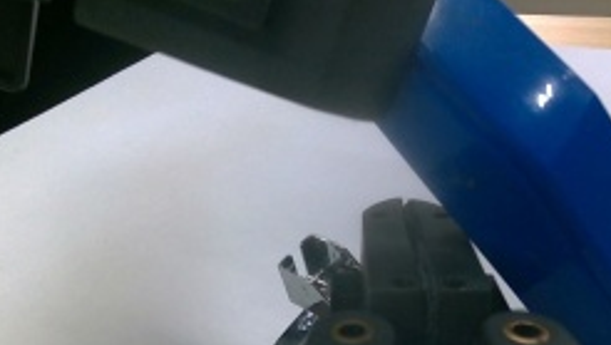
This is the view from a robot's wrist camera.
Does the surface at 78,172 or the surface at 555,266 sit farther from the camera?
The surface at 78,172

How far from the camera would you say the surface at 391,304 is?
75 millimetres

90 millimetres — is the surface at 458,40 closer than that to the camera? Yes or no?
Yes

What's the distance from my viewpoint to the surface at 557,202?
68 millimetres

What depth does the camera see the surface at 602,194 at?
70 millimetres

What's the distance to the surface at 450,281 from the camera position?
76 millimetres

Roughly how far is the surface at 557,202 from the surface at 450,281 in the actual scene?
19 millimetres

